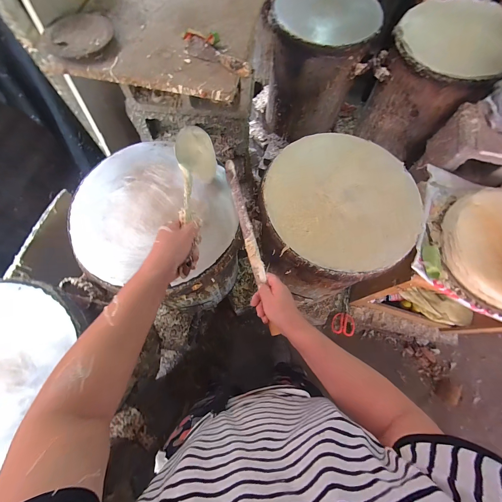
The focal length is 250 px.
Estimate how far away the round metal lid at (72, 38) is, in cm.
57.8
